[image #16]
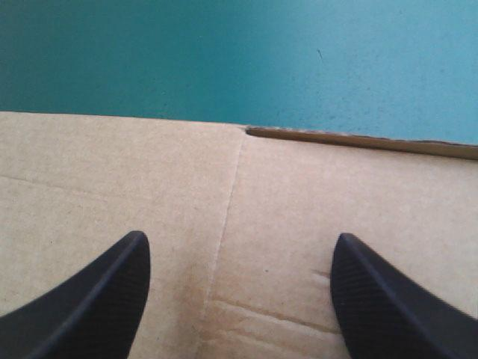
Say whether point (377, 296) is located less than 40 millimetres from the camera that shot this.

No.

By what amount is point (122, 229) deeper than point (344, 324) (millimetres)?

57 millimetres.

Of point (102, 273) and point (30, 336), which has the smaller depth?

Point (30, 336).

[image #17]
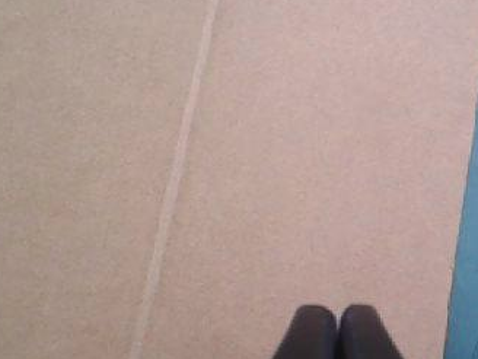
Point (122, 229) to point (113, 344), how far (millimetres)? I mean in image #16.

80 millimetres.

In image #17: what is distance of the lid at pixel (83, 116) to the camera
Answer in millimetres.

267 millimetres.

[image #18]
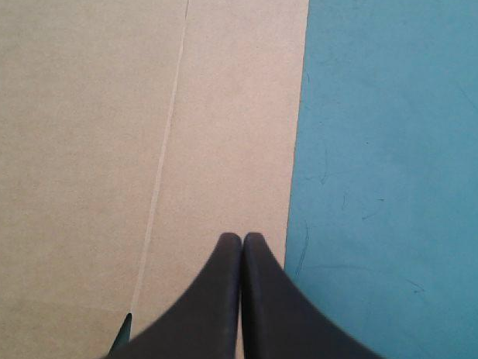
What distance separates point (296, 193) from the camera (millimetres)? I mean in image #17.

248 millimetres.

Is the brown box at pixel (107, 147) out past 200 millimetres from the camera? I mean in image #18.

Yes.

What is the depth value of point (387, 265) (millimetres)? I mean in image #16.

99 millimetres.

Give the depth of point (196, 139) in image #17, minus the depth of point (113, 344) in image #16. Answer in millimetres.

166 millimetres.

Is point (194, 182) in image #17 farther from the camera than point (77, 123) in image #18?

No.

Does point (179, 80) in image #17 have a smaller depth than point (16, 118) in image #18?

Yes.

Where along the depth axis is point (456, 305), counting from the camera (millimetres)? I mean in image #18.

262 millimetres.

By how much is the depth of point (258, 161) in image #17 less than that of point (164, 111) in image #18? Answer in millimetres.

49 millimetres.

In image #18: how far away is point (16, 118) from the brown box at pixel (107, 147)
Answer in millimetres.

79 millimetres.

